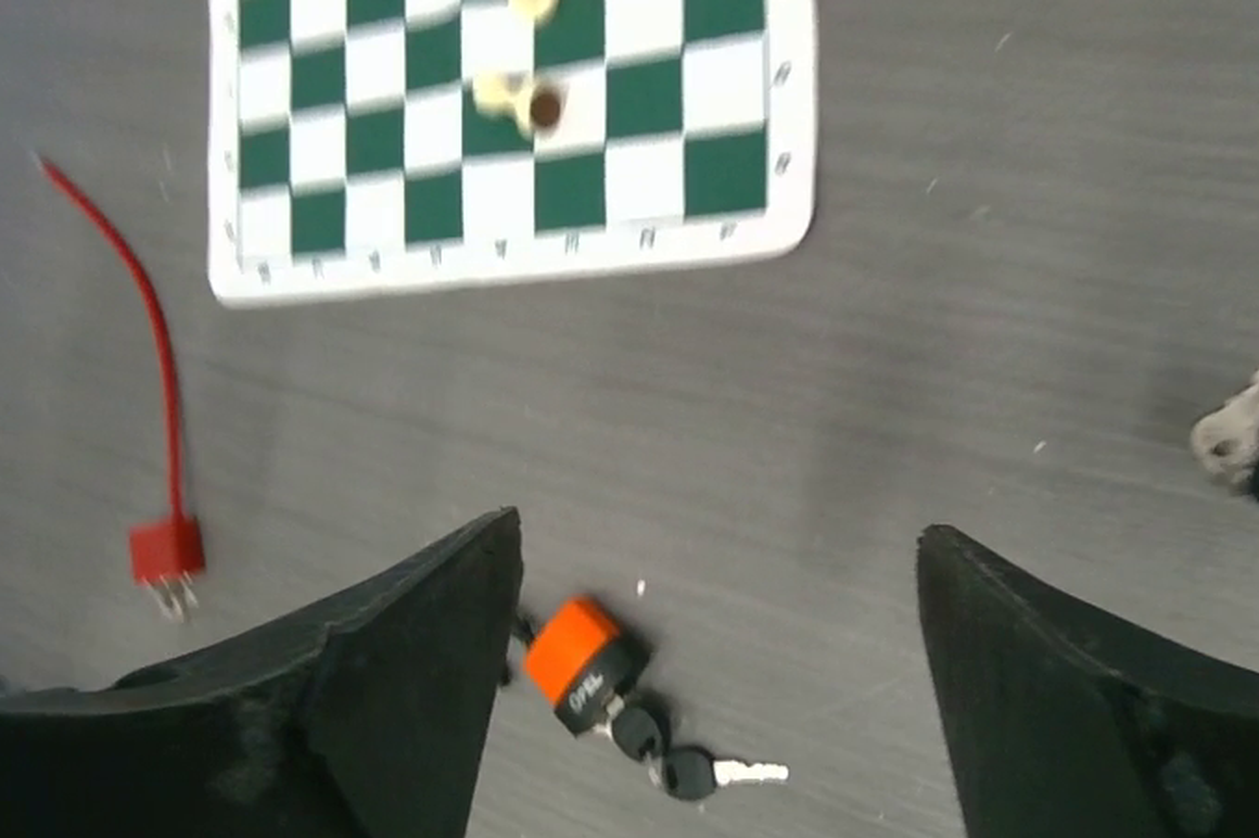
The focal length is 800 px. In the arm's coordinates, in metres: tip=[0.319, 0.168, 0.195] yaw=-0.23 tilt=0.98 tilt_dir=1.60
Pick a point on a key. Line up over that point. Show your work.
Key: pixel (692, 774)
Going straight down, the gripper lands at: (876, 514)
Error right in the image ≈ -0.078 m
Error up in the image ≈ -0.111 m
Image right, in the arm's axes = (cos(yaw), sin(yaw)) = (cos(-0.23), sin(-0.23)) = (0.974, -0.228)
Image up, in the arm's axes = (-sin(yaw), cos(yaw)) = (0.228, 0.974)
Move = error right × image right + error up × image up = -0.078 × (0.974, -0.228) + (-0.111) × (0.228, 0.974) = (-0.101, -0.090) m
New position = tip + move = (0.319, 0.168) + (-0.101, -0.090) = (0.218, 0.078) m
Length of the move = √((-0.101)² + (-0.090)²) = 0.135 m
Lined up before moving (within 0.02 m)? 0.135 ≥ 0.02, so no
